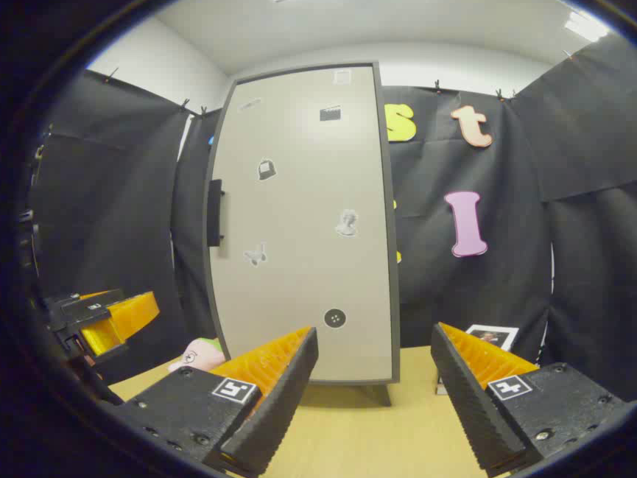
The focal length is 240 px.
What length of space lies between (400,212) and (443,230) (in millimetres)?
194

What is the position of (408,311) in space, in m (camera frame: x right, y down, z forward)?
(0.351, 0.335, 0.856)

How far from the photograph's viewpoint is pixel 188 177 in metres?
1.071

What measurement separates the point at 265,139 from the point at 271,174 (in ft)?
0.316

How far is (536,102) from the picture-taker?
1.794 ft

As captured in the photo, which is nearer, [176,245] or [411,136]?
[411,136]

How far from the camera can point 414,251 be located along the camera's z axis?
857 mm

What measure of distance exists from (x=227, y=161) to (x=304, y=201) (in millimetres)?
217

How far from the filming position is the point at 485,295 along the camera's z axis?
75.9 centimetres

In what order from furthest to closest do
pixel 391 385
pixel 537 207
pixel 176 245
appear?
1. pixel 176 245
2. pixel 537 207
3. pixel 391 385

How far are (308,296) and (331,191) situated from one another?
0.725 ft

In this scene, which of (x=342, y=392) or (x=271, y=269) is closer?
(x=271, y=269)

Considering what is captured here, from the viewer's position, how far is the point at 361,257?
1.330 feet

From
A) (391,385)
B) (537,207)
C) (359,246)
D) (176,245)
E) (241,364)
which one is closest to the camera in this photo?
(241,364)

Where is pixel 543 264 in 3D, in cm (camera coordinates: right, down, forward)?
(94.7, 12.9, 65.5)

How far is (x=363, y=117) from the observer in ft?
1.363

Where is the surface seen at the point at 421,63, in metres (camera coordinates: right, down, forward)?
(0.513, -1.163, 0.899)

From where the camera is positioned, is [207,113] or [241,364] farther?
[207,113]

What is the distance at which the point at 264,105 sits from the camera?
46.5 centimetres

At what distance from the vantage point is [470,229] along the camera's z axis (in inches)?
30.96

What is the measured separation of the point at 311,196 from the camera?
427mm

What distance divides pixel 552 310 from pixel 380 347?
924 mm

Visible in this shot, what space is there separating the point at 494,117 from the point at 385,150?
94.3 cm
